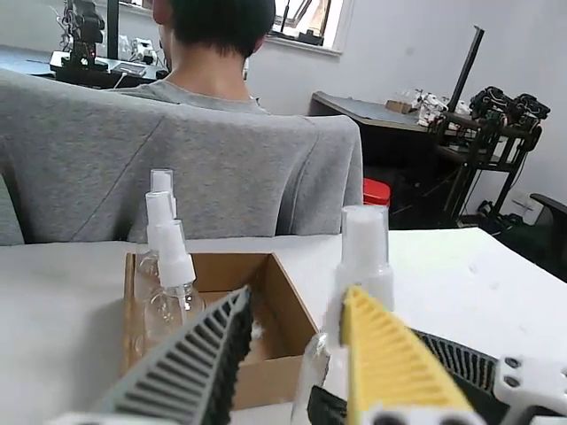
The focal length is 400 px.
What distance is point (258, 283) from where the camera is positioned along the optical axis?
49.5 centimetres

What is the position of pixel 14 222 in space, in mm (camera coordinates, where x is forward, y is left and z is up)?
(506, 342, -11)

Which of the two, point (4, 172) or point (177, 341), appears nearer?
point (177, 341)

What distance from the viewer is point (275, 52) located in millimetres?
2677

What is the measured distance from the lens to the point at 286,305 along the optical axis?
0.441m

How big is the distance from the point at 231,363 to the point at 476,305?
1.899 ft

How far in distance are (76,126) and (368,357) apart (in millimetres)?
479

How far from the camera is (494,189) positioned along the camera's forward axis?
100.33 inches

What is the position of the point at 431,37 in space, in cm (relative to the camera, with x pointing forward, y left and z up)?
(288.2, -104.8, 126.5)

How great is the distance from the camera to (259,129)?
54.6 centimetres

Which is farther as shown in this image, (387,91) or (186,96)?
(387,91)

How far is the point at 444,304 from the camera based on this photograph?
1.883 feet

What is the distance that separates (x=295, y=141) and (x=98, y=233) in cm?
30.2

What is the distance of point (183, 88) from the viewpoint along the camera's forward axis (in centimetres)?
62.4

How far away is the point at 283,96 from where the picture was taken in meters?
2.800

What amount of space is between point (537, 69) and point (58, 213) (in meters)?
3.124

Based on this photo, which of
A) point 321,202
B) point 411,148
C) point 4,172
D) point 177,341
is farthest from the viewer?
point 411,148

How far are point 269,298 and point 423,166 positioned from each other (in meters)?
1.957

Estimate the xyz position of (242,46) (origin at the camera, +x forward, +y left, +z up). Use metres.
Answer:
(0.643, 0.069, 0.268)

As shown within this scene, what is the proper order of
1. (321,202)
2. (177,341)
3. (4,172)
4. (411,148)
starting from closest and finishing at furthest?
1. (177,341)
2. (4,172)
3. (321,202)
4. (411,148)

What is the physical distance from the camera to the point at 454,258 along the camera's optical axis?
708 millimetres

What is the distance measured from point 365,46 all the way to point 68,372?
2866mm

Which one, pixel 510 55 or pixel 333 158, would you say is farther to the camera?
pixel 510 55
